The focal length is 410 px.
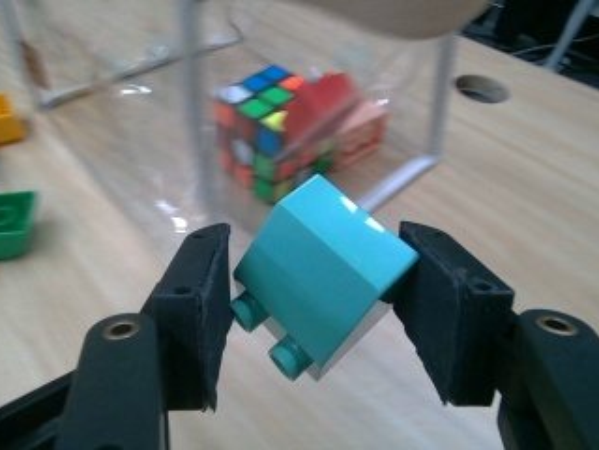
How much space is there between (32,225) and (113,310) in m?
0.083

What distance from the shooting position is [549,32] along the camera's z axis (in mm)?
1779

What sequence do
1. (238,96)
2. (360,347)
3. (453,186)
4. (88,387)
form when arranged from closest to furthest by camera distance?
(88,387) → (360,347) → (238,96) → (453,186)

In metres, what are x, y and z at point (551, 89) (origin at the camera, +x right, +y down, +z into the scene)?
(0.235, -0.127, 0.391)

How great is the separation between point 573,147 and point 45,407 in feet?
1.257

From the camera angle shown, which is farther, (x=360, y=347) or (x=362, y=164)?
(x=362, y=164)

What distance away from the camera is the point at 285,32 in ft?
1.302

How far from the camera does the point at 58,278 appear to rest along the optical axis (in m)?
0.215

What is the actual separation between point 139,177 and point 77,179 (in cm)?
4.1

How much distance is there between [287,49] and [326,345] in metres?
0.368

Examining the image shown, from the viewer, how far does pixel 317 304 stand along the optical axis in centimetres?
8.6

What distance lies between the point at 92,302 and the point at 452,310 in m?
0.193

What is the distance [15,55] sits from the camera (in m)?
0.272

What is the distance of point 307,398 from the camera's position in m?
0.187

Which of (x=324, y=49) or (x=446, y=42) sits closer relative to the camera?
(x=446, y=42)

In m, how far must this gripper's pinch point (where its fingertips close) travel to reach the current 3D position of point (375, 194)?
0.169

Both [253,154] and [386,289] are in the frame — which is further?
[253,154]

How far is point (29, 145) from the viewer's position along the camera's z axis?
0.283 metres

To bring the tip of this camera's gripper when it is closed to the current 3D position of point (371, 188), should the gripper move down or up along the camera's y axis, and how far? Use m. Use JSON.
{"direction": "up", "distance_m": 0.032}

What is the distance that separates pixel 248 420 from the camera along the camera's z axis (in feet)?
0.585

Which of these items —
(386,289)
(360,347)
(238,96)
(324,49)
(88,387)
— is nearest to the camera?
(88,387)

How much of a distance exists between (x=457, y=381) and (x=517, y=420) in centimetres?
1.1

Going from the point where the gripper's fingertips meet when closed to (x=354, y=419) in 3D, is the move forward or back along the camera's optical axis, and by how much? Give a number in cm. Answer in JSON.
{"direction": "forward", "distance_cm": 7.0}

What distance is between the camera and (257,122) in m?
0.228

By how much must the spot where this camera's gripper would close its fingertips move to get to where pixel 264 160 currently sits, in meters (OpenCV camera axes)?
(-0.024, -0.045, 0.127)

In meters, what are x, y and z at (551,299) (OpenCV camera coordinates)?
(0.141, 0.042, 0.234)

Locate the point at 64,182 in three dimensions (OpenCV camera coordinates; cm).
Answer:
(-15.6, -2.8, 26.2)
